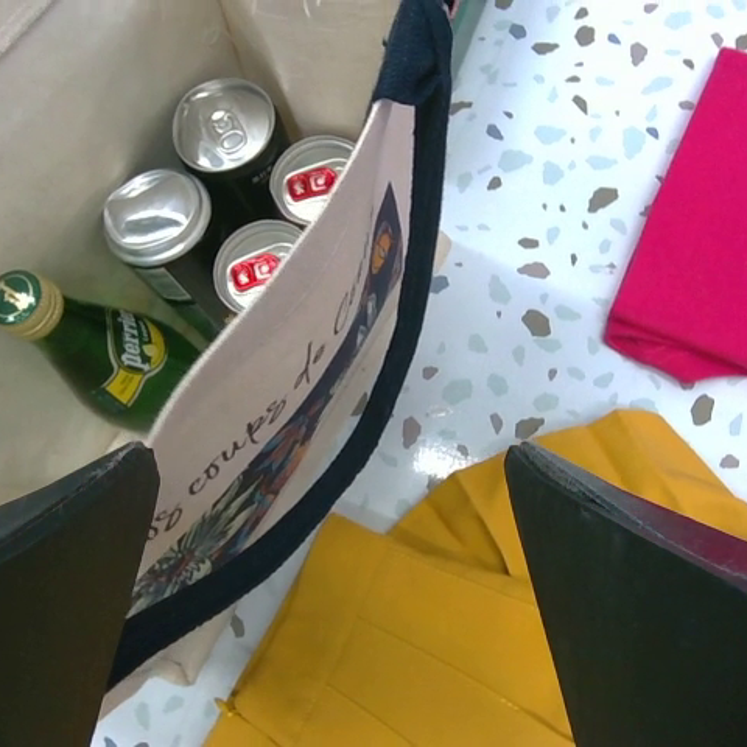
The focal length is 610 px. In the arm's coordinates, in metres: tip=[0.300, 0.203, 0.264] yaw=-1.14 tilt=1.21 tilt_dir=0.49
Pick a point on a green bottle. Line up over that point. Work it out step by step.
Green bottle: pixel (123, 361)
Going straight down, the gripper lands at: (398, 537)
Error right in the picture: about -0.126 m
Error up in the picture: about 0.076 m
Picture right, in the arm's axes = (cos(yaw), sin(yaw)) = (cos(-1.14), sin(-1.14)) = (0.418, -0.909)
Picture up, in the arm's axes = (-sin(yaw), cos(yaw)) = (0.909, 0.418)
Move = error right * picture right + error up * picture up = -0.126 * (0.418, -0.909) + 0.076 * (0.909, 0.418) = (0.016, 0.146) m
Target = tip + move = (0.300, 0.203) + (0.016, 0.146) = (0.316, 0.349) m
Length of the move = sqrt(0.016^2 + 0.146^2) = 0.147 m
Lined up before the move (within 0.02 m)? 0.147 >= 0.02, so no
